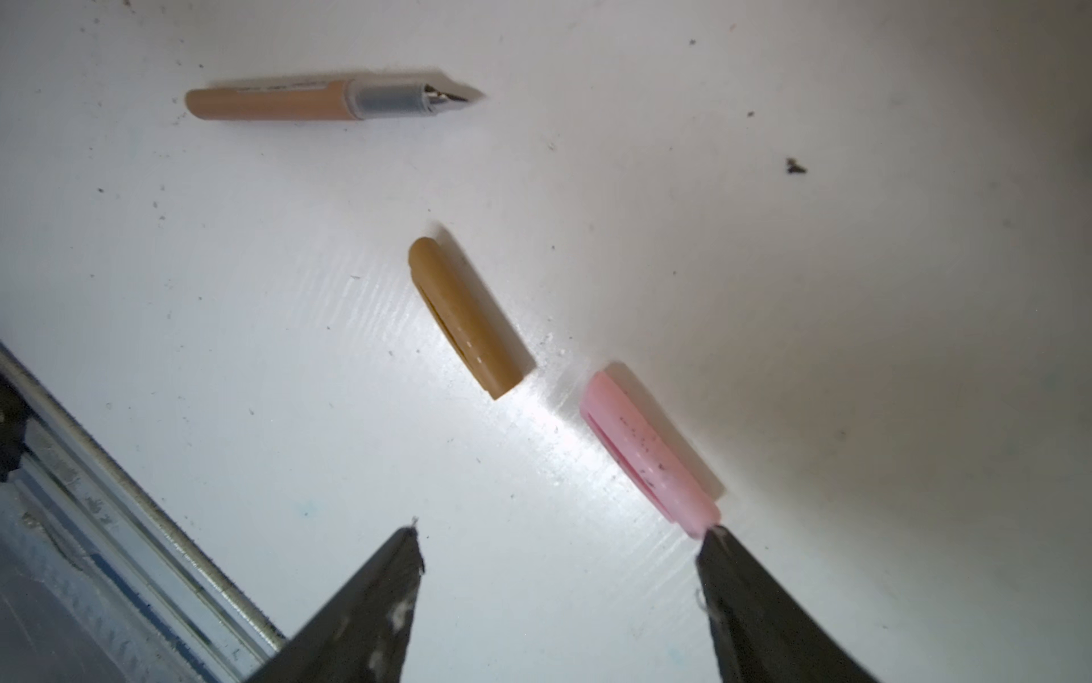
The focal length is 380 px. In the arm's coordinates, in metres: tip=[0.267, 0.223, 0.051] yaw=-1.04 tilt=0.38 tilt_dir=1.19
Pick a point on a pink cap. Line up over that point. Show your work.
Pink cap: pixel (612, 416)
Where the gripper would land: (587, 461)
Offset right in the image: about 0.008 m
Offset up in the image: about 0.018 m
Image right, in the arm's axes = (cos(yaw), sin(yaw)) = (cos(-1.04), sin(-1.04)) = (0.506, -0.862)
Image up, in the arm's axes = (-sin(yaw), cos(yaw)) = (0.862, 0.506)
Move = offset right * image right + offset up * image up = 0.008 * (0.506, -0.862) + 0.018 * (0.862, 0.506) = (0.020, 0.002) m
Goal = tip + move = (0.267, 0.223) + (0.020, 0.002) = (0.287, 0.225) m
Length of the move = sqrt(0.020^2 + 0.002^2) = 0.02010 m
Lined up already (within 0.02 m)? 0.02010 >= 0.02, so no
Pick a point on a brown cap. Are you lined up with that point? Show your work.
Brown cap: pixel (456, 311)
Where the gripper would land: (587, 461)
Offset right in the image: about -0.045 m
Offset up in the image: about 0.051 m
Image right, in the arm's axes = (cos(yaw), sin(yaw)) = (cos(-1.04), sin(-1.04)) = (0.506, -0.862)
Image up, in the arm's axes = (-sin(yaw), cos(yaw)) = (0.862, 0.506)
Move = offset right * image right + offset up * image up = -0.045 * (0.506, -0.862) + 0.051 * (0.862, 0.506) = (0.021, 0.065) m
Goal = tip + move = (0.267, 0.223) + (0.021, 0.065) = (0.288, 0.288) m
Length of the move = sqrt(0.021^2 + 0.065^2) = 0.068 m
Lined up (within 0.02 m)? 0.068 >= 0.02, so no
